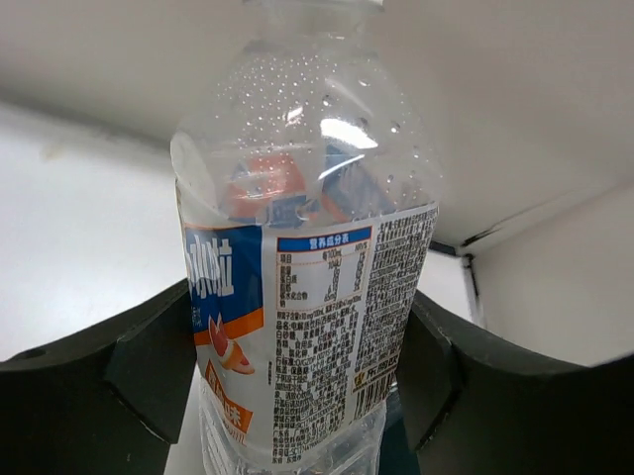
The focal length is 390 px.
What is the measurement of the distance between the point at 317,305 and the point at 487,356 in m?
0.034

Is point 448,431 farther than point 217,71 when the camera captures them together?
No

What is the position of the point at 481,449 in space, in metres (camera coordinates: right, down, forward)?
(0.032, 0.039, 0.072)

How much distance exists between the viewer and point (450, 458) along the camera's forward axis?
0.085 meters

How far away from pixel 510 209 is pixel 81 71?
2.636 feet

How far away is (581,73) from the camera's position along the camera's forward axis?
51.1cm

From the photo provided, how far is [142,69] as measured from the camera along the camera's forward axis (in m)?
0.514

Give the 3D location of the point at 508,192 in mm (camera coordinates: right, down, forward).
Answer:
(392, -96, 760)

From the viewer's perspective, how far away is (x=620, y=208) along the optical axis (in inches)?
28.20

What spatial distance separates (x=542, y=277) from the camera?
0.823 metres

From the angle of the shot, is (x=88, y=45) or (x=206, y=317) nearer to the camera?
(x=206, y=317)

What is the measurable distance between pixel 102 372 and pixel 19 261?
0.510 m

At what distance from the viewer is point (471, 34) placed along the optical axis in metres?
0.463

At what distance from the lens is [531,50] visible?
48.1 cm

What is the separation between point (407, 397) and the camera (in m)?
0.118

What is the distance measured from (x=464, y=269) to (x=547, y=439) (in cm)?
92.1

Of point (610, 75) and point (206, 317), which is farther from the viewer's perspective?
point (610, 75)
